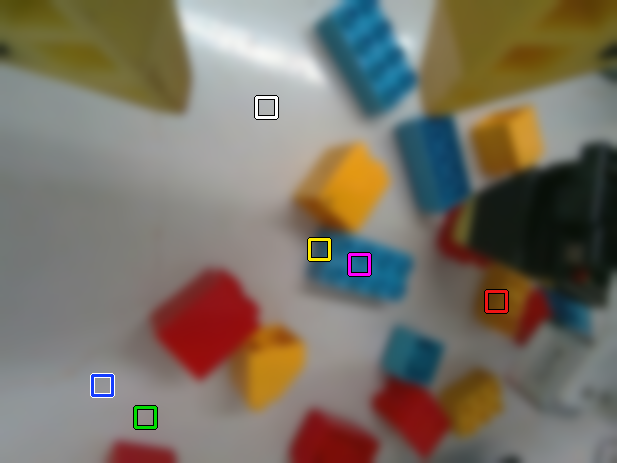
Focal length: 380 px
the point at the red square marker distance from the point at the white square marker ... 0.23 m
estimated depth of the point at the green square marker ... 0.19 m
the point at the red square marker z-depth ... 0.29 m
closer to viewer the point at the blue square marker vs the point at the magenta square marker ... the point at the blue square marker
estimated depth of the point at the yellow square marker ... 0.22 m
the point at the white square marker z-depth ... 0.21 m
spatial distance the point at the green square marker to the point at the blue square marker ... 0.03 m
